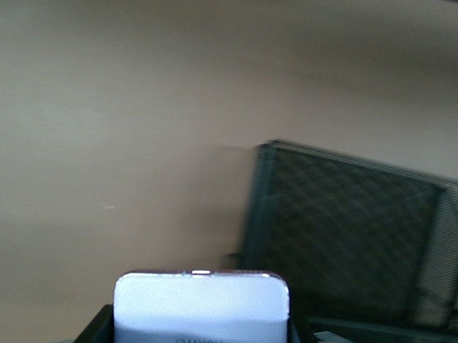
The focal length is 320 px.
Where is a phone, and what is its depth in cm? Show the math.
Pixel: (199, 334)
Edge pixels: (115, 334), (287, 334)
Size in pixels = 287 − 115 = 172 px
True size ≈ 7.3 cm
Depth = focal length × true size / size in pixels = 320 × 7.3 / 172 = 13.6 cm
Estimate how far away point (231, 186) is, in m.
0.381
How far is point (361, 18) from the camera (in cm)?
37.8
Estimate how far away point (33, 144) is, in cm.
35.7
